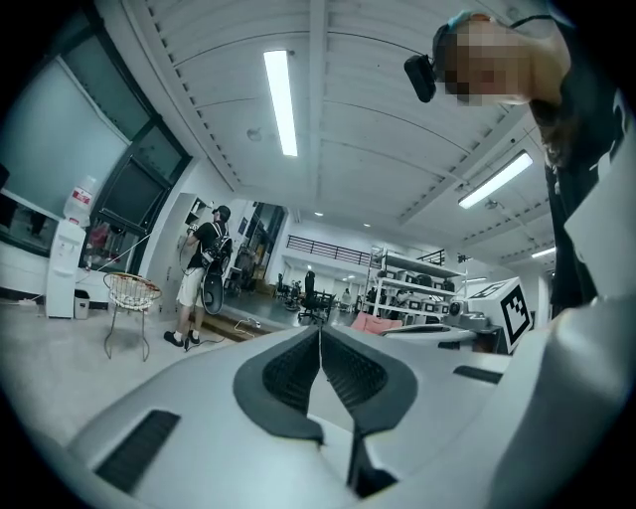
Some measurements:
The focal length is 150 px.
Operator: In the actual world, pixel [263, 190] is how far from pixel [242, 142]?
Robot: Looks like 1262 mm.
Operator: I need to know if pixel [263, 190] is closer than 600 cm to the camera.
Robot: yes
